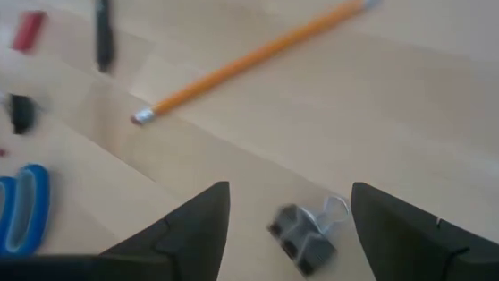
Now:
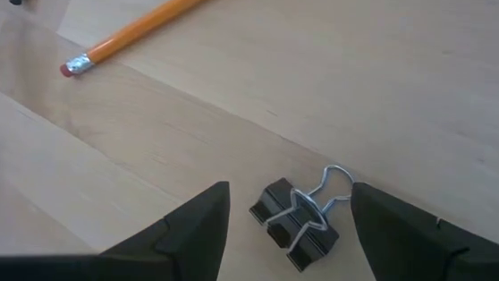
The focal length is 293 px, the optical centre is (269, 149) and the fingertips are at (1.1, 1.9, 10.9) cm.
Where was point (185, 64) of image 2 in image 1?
[226, 118]
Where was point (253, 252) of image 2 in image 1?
[269, 263]
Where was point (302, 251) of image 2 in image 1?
[305, 261]
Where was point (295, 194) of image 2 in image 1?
[299, 211]
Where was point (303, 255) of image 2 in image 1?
[306, 264]
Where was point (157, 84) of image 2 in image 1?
[204, 132]
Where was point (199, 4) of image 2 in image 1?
[239, 74]
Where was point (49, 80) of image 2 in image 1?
[120, 128]
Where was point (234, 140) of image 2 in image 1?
[259, 175]
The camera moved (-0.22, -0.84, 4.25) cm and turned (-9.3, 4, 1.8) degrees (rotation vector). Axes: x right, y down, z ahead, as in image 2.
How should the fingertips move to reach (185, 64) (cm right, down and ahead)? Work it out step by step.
In image 1: (226, 118)
Lens distortion: small
Corrected for the turn = (226, 118) rotated by (9.3, -4, -1.8) degrees = (201, 70)
Disparity in x = 201 − 185 = 16 px
Pixels from centre = 201 − 269 = -68 px
Depth = (focal length × move right − pixels from centre × move ahead) / disparity = (293 × (-0.22) − (-68) × 4.25) / 16 = (-64.46 − (-289)) / 16 = 224.54 / 16 = 14.0 cm
Right of the camera = (x − centre x) × depth / focal length = (185 − 269) × 14.0 / 293 = -4.0 cm
Down from the camera = (y − centre y) × depth / focal length = (64 − 149) × 14.0 / 293 = -4.1 cm
From the fingertips = (right, down, depth) − fingertips = (-4.0, -4.1, 14.0) − (1.1, 1.9, 10.9) = (-5.1, -6.0, 3.1) cm
Between the fingers? no
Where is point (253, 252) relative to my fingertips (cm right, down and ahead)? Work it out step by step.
In image 1: (269, 263)
Lens distortion: small
Corrected for the turn = (269, 263) rotated by (9.3, -4, -1.8) degrees = (252, 211)
Disparity in y = 211 − 252 = -41 px
Pixels from centre = 211 − 149 = 62 px
Depth = (focal length × move down − pixels from centre × move ahead) / disparity = (293 × (-0.84) − 62 × 4.25) / (-41) = (-246.12 − 263.5) / (-41) = -509.62 / (-41) = 12.4 cm
Right of the camera = (x − centre x) × depth / focal length = (253 − 269) × 12.4 / 293 = -0.7 cm
Down from the camera = (y − centre y) × depth / focal length = (252 − 149) × 12.4 / 293 = 4.4 cm
From the fingertips = (right, down, depth) − fingertips = (-0.7, 4.4, 12.4) − (1.1, 1.9, 10.9) = (-1.8, 2.5, 1.5) cm
Between the fingers? no
